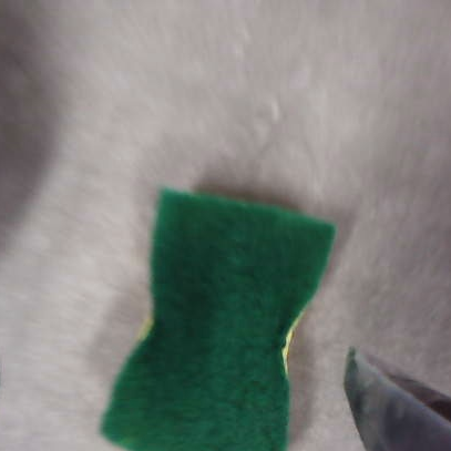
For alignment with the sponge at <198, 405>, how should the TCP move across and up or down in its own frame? right by 9 mm, then down by 37 mm
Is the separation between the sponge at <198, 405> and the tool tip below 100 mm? yes
